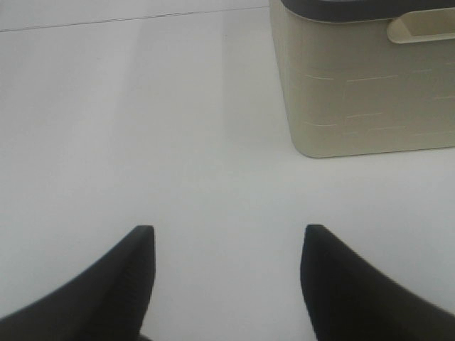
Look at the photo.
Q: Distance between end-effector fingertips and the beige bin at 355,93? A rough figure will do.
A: 245mm
